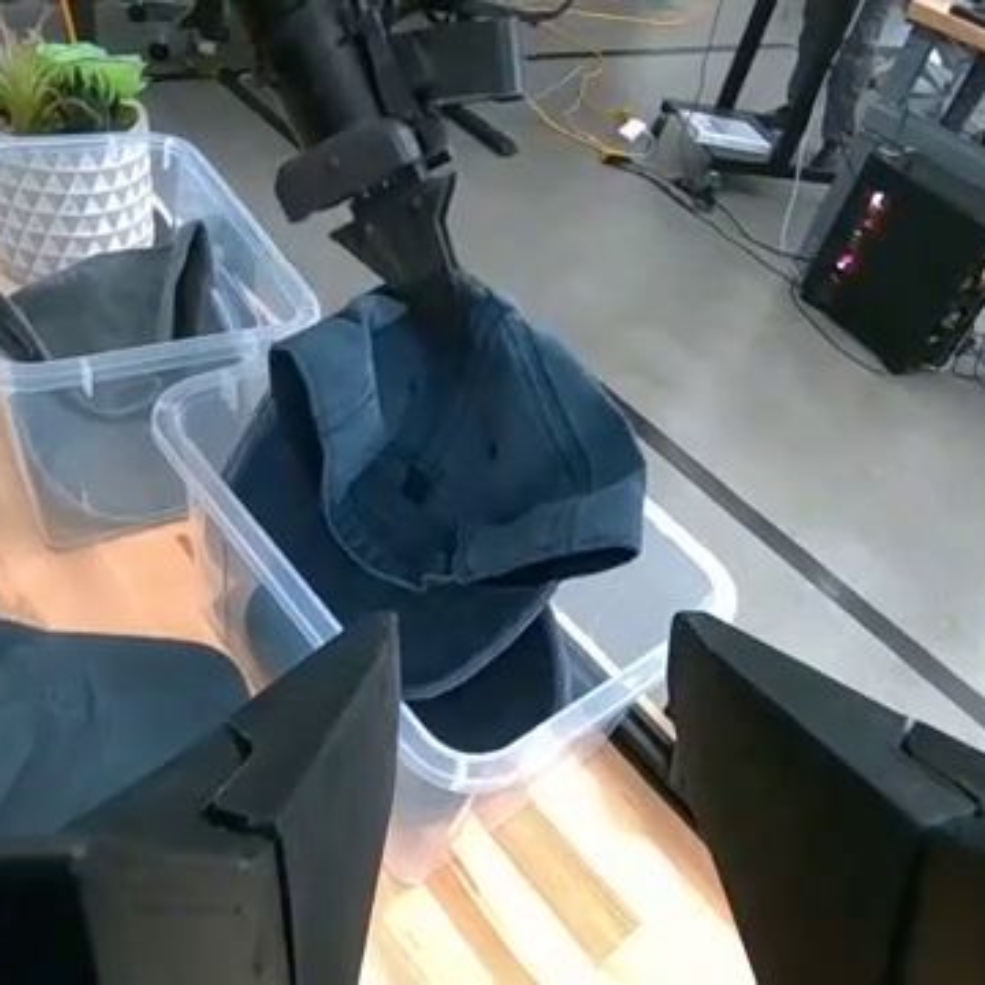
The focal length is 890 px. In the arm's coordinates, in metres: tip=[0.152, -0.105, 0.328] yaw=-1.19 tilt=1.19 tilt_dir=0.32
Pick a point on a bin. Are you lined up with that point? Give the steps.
Bin: at (466, 770)
Going straight down, the gripper lands: below the picture
Error right in the picture ≈ 0.024 m
Error up in the picture ≈ 0.101 m
Picture right, in the arm's axes = (cos(yaw), sin(yaw)) = (cos(-1.19), sin(-1.19)) = (0.372, -0.928)
Picture up, in the arm's axes = (-sin(yaw), cos(yaw)) = (0.928, 0.372)
Move = error right × picture right + error up × picture up = 0.024 × (0.372, -0.928) + 0.101 × (0.928, 0.372) = (0.103, 0.015) m
Target = tip + move = (0.152, -0.105) + (0.103, 0.015) = (0.255, -0.090) m
Distance to move = √(0.103² + 0.015²) = 0.104 m
Lined up (within 0.02 m)? 0.104 ≥ 0.02, so no
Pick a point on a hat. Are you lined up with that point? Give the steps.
Hat: at (455, 450)
Going straight down, the gripper lands: below the picture
Error right in the picture ≈ 0.017 m
Error up in the picture ≈ 0.276 m
Picture right, in the arm's axes = (cos(yaw), sin(yaw)) = (cos(-1.19), sin(-1.19)) = (0.372, -0.928)
Picture up, in the arm's axes = (-sin(yaw), cos(yaw)) = (0.928, 0.372)
Move = error right × picture right + error up × picture up = 0.017 × (0.372, -0.928) + 0.276 × (0.928, 0.372) = (0.262, 0.087) m
Target = tip + move = (0.152, -0.105) + (0.262, 0.087) = (0.414, -0.018) m
Distance to move = √(0.262² + 0.087²) = 0.276 m
Lined up (within 0.02 m)? 0.276 ≥ 0.02, so no
